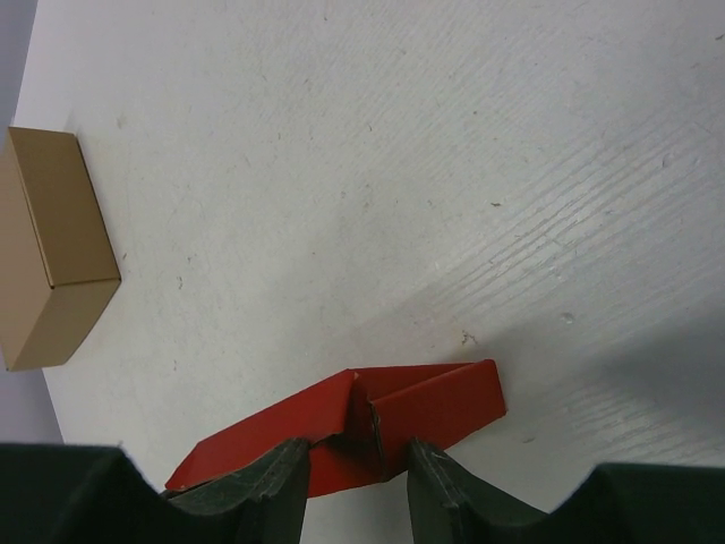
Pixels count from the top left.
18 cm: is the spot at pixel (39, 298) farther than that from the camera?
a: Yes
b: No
a
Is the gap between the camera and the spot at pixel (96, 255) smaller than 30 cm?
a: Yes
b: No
b
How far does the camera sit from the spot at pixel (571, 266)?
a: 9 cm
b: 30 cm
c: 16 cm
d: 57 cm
c
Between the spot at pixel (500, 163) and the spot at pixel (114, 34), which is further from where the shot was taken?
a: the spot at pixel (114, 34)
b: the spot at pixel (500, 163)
a
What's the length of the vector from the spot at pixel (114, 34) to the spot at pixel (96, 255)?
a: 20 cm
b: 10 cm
a
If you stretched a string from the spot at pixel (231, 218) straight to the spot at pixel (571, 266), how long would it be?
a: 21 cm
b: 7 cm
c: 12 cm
a
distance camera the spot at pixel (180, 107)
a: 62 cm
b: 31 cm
b
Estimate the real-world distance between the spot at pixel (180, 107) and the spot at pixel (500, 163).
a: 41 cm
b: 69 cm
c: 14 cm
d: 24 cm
d
